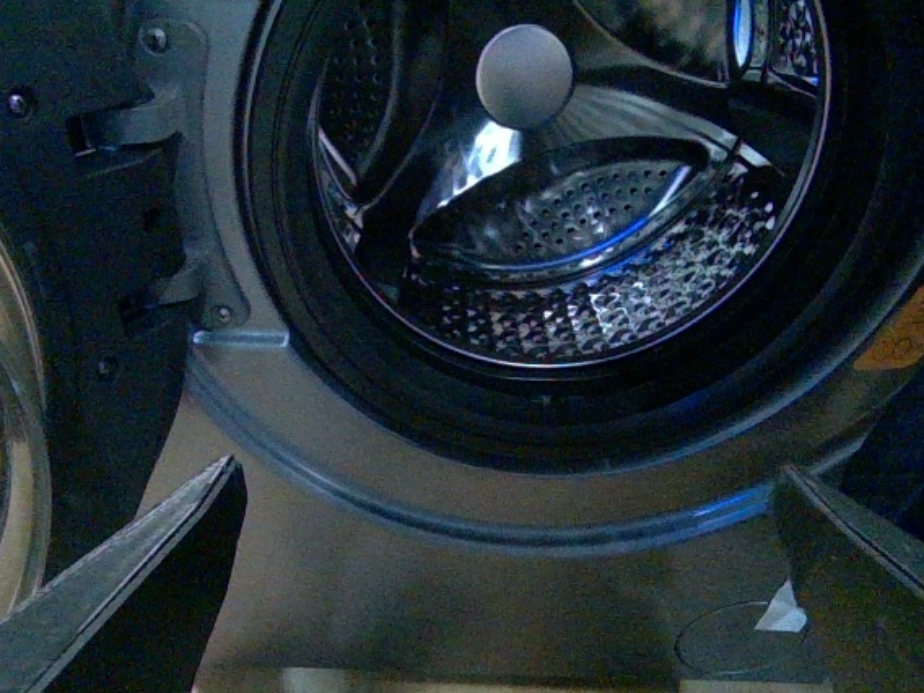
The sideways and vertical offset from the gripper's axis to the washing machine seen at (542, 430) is 65 millimetres to the right and 217 millimetres down.
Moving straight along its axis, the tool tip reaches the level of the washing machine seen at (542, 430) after 313 millimetres.
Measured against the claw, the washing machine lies right.
